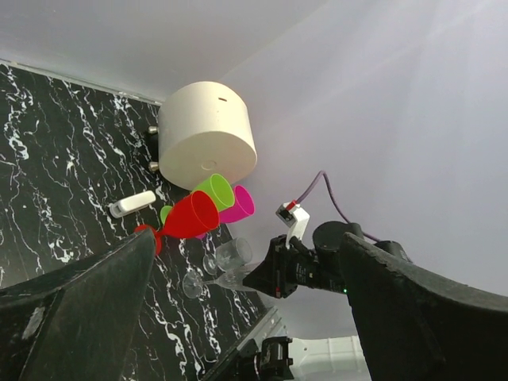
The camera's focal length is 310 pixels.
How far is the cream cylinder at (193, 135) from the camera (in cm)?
74.8
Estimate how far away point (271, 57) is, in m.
0.945
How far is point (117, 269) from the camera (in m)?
0.110
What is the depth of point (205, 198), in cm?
62.7
